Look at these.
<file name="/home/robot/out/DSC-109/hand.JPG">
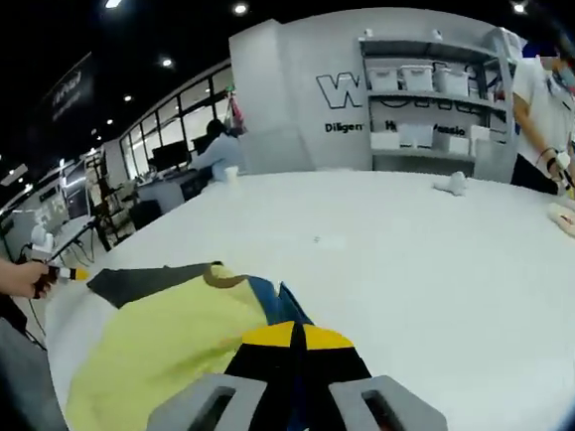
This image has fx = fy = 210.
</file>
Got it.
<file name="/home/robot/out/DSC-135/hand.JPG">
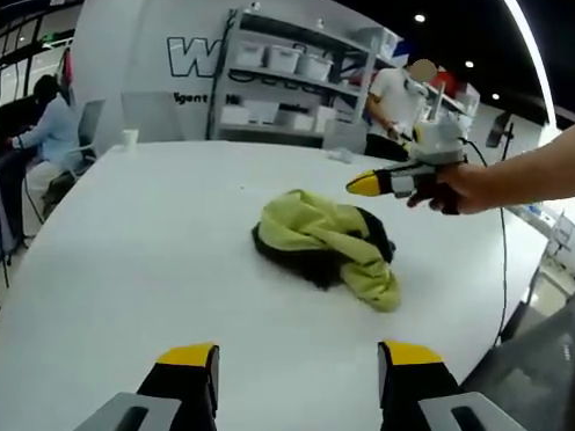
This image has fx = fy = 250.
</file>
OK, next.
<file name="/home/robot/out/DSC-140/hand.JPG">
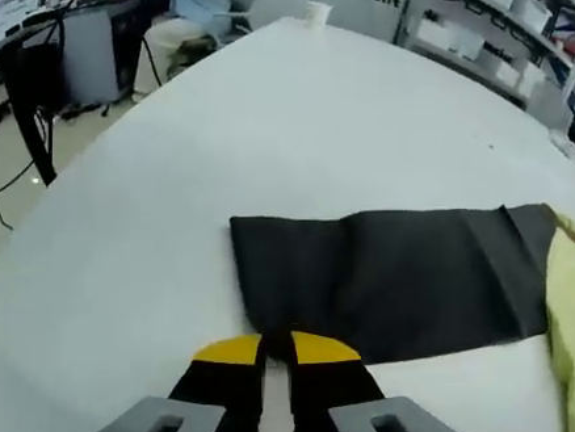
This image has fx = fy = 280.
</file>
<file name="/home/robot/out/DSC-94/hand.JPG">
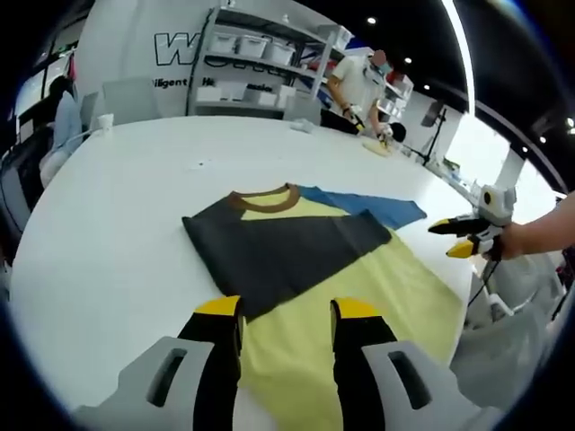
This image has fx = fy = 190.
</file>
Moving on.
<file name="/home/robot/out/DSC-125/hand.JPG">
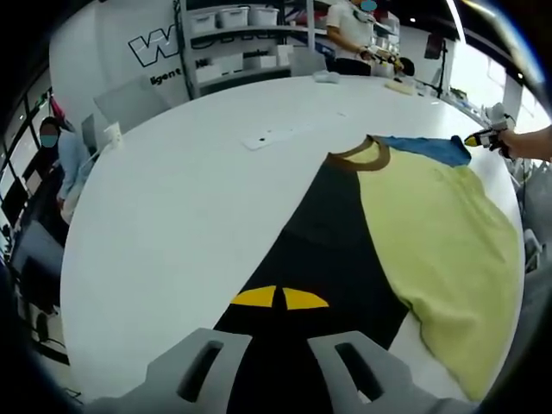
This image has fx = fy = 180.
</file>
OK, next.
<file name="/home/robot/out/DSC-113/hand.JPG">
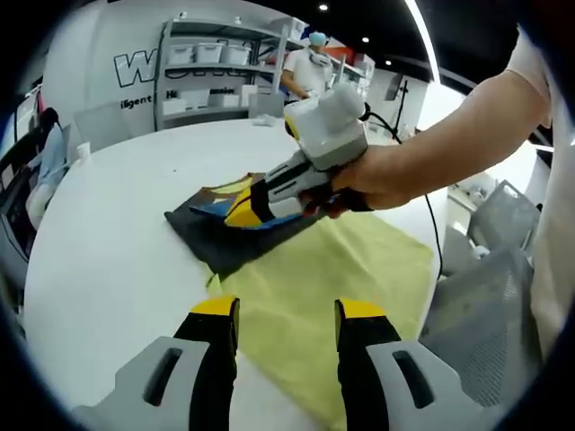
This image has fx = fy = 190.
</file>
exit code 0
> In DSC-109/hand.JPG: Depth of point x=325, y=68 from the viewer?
209 cm
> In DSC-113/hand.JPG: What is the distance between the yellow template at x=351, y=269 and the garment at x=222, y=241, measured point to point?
19 cm
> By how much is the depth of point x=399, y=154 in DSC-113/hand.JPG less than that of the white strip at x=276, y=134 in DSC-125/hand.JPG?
16 cm
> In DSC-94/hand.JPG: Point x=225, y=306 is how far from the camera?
9 cm
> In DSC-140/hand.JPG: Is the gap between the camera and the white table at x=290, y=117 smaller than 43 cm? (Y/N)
Y
